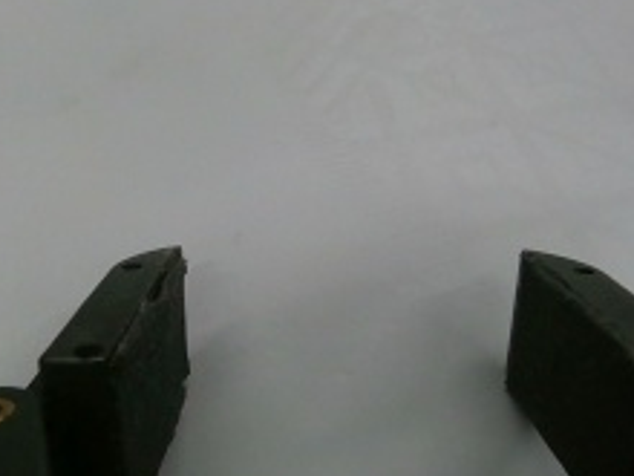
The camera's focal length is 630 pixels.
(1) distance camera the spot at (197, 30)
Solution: About 15.7 centimeters.
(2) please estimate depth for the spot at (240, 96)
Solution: About 14.5 centimeters.
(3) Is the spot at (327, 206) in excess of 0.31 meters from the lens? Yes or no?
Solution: No
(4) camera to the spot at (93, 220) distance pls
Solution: 12.8 centimeters.
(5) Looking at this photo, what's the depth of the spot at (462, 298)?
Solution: Maybe 12.1 centimeters.
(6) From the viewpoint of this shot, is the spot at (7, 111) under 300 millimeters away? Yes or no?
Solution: Yes
